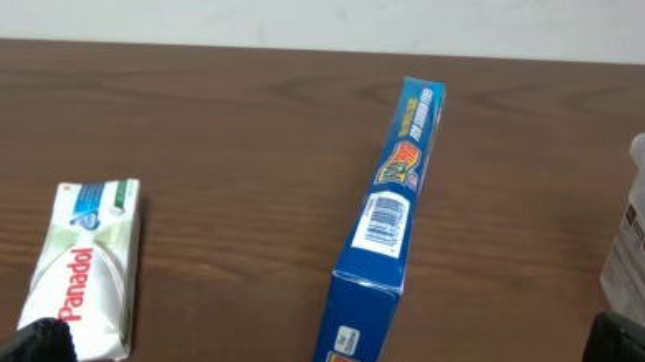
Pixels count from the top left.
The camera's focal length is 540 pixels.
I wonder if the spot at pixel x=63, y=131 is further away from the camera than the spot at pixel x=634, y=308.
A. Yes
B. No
A.
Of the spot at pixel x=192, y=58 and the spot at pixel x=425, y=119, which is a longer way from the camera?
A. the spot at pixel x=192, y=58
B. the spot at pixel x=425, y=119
A.
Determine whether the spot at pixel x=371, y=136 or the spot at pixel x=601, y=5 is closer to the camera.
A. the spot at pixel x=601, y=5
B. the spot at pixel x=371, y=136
B.
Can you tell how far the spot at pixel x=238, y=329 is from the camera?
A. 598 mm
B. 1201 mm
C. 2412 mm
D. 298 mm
D.
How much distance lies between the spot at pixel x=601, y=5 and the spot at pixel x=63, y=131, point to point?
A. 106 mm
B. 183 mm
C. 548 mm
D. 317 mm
C.
